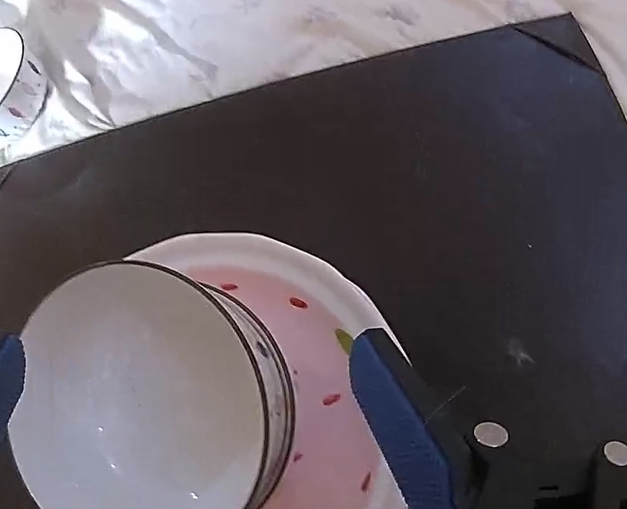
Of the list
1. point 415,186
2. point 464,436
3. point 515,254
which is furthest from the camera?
point 415,186

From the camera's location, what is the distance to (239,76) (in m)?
0.317

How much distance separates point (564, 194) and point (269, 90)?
0.195m

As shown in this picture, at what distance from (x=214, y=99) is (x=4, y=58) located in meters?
0.187

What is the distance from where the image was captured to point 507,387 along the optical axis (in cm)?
22.6

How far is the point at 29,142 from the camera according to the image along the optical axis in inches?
13.64

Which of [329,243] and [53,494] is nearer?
[53,494]

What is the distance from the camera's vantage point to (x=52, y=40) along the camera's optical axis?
14.57 inches

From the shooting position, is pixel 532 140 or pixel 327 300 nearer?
pixel 327 300

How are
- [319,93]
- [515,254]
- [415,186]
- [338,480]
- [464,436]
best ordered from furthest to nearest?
1. [319,93]
2. [415,186]
3. [515,254]
4. [338,480]
5. [464,436]

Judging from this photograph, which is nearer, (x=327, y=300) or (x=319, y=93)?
(x=327, y=300)

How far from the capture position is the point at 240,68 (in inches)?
12.56

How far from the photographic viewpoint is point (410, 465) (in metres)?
0.088

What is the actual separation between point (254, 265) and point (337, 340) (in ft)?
0.175

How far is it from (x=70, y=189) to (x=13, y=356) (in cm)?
25.9

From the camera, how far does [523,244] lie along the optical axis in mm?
244

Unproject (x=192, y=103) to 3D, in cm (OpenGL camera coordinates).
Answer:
(-8.2, 10.5, -32.0)

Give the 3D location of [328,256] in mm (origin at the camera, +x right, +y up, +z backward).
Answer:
(8, -1, -267)

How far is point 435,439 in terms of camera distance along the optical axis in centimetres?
8.3

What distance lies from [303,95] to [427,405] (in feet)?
0.812

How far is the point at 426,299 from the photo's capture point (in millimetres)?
249

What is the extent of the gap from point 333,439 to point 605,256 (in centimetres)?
16.8

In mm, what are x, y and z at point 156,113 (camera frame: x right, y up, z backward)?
(-109, 100, -323)
